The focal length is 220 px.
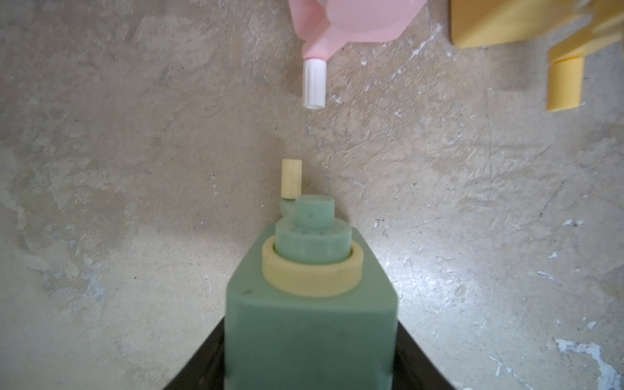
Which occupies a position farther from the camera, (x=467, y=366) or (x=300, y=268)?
(x=467, y=366)

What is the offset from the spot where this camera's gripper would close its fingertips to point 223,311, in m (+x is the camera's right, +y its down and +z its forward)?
(-0.059, 0.026, 0.053)

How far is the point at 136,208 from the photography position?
139mm

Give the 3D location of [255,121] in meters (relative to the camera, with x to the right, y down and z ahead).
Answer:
(-0.032, -0.038, 0.128)

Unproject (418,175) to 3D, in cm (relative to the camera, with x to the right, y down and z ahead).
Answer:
(6.4, -0.9, 13.0)

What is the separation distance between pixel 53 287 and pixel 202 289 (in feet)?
0.342

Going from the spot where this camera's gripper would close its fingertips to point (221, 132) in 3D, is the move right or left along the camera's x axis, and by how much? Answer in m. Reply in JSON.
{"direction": "left", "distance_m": 0.052}

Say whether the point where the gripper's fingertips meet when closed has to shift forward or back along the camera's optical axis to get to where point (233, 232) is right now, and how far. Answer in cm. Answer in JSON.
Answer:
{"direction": "forward", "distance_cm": 4.4}

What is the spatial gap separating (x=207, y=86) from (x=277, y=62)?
0.139 ft

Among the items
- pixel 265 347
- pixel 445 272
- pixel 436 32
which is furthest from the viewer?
pixel 445 272

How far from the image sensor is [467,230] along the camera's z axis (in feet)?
0.439

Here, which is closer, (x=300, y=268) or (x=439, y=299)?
(x=300, y=268)

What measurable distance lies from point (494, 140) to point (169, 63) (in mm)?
191

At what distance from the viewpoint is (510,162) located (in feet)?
0.416

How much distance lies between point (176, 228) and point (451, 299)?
18.2 cm

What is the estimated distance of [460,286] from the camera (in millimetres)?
140

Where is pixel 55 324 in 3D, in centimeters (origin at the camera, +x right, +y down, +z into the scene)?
(-18.1, 8.9, 15.5)

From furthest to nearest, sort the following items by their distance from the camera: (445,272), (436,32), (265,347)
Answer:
(445,272), (436,32), (265,347)

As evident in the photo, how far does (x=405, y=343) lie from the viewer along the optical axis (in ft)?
0.230

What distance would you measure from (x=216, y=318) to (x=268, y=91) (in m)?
0.143

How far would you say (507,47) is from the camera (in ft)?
0.386

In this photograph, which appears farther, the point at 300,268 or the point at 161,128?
the point at 161,128

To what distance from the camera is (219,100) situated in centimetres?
12.7

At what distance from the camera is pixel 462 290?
14.0cm

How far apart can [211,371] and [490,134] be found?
166 mm

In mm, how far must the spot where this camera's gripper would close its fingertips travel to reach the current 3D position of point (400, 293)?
76

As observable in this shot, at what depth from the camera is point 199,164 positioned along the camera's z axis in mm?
133
